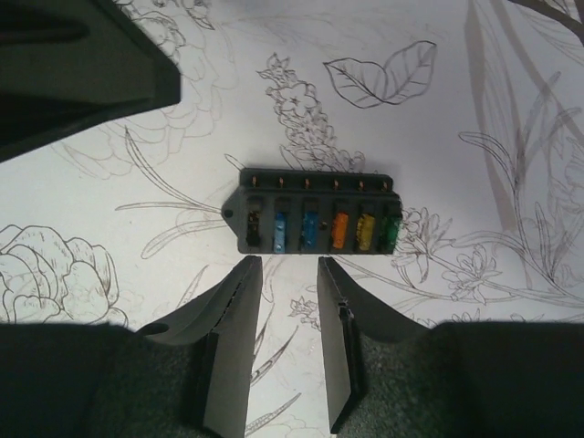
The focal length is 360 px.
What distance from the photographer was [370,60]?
0.204 meters

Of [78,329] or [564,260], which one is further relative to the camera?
[564,260]

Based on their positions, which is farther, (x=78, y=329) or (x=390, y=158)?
(x=390, y=158)

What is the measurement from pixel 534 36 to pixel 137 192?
10.01 inches

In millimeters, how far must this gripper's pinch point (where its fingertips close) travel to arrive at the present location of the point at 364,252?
74

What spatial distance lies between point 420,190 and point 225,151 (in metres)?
0.127

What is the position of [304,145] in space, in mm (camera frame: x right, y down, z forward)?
(6, -45, 215)

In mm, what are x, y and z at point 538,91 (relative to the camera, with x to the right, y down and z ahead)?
(154, -82, 224)

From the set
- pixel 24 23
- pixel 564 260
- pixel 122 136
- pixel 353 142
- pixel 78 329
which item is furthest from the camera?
pixel 564 260

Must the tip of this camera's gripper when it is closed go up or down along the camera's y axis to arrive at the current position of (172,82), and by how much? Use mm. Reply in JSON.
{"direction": "up", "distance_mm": 62}

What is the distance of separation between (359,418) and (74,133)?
0.099 metres

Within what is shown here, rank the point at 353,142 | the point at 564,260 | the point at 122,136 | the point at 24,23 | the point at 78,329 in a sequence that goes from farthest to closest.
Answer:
the point at 564,260, the point at 353,142, the point at 122,136, the point at 24,23, the point at 78,329

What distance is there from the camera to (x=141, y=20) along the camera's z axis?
0.182m

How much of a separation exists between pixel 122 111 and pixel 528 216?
266 millimetres

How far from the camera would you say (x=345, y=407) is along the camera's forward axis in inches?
2.94

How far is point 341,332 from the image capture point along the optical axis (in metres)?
0.079

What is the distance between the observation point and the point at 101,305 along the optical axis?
0.754 ft

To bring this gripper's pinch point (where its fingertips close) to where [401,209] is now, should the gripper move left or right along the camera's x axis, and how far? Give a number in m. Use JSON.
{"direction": "right", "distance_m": 0.066}

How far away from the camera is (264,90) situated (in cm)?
20.1

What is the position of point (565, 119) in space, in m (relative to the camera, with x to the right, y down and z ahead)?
(0.178, -0.067, 0.234)

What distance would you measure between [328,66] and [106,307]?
0.669ft

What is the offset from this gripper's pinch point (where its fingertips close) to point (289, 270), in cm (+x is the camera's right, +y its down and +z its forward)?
(0.2, 1.5, 9.2)

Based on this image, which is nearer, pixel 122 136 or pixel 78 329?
pixel 78 329

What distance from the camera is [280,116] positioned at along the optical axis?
0.207 meters

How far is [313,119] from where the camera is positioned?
8.28 inches

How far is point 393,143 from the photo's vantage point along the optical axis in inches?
8.75

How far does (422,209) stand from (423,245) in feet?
0.088
